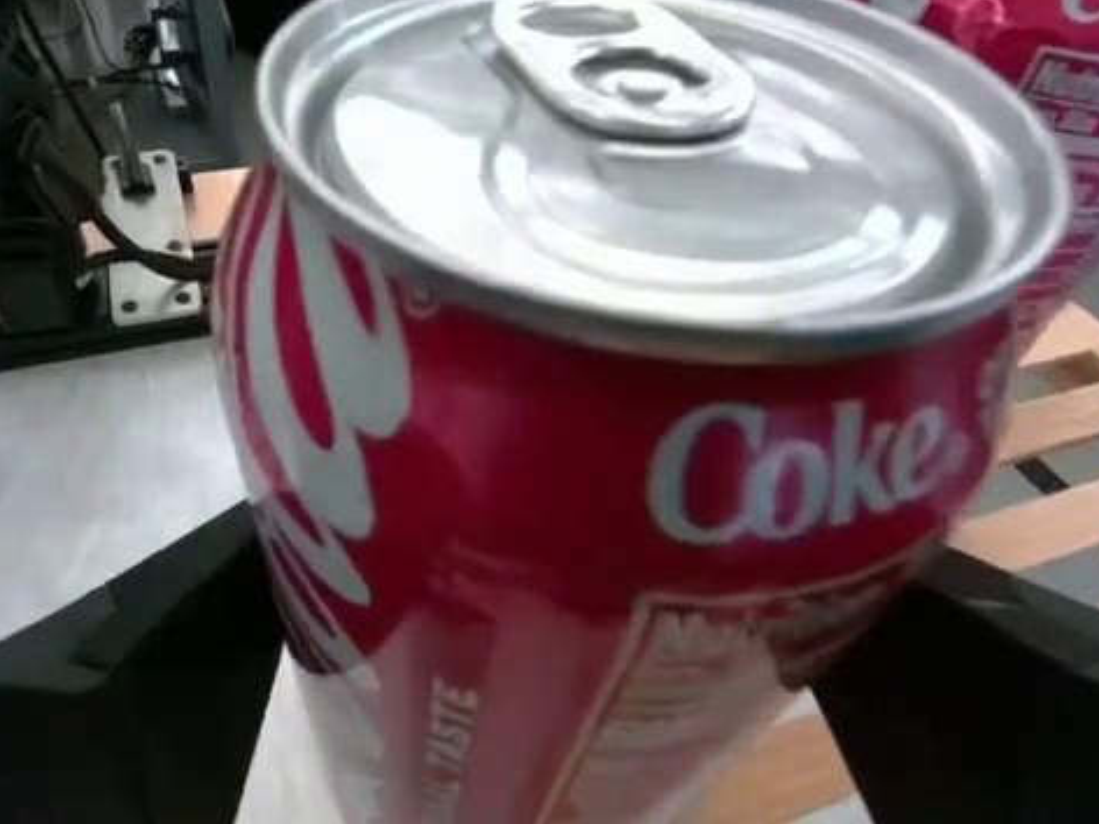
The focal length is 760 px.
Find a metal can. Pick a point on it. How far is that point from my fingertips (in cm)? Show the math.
Where the fingertips would meet: at (532, 535), depth ≈ 10.9 cm
Metal can: at (648, 224), depth ≈ 6.0 cm
Ahead = object depth - fingertip depth = 6.0 - 10.9 = -4.9 cm
Right of the fingertips ≈ 0.5 cm
Down from the fingertips ≈ -3.3 cm
Distance = sqrt(ahead^2 + right^2 + down^2) = sqrt((-4.9)^2 + 0.5^2 + (-3.3)^2) = 5.9 cm
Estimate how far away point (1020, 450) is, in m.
0.201
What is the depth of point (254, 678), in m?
0.089
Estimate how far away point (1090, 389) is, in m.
0.220
